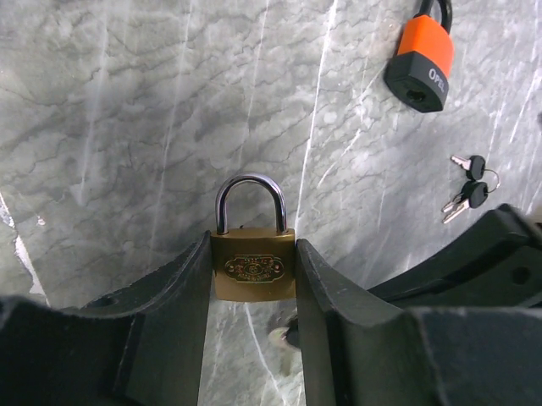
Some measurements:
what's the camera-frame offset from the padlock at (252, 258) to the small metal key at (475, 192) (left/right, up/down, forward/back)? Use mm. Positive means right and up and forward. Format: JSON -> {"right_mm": 187, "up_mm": 34, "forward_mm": 145}
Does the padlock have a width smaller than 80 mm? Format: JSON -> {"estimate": true}
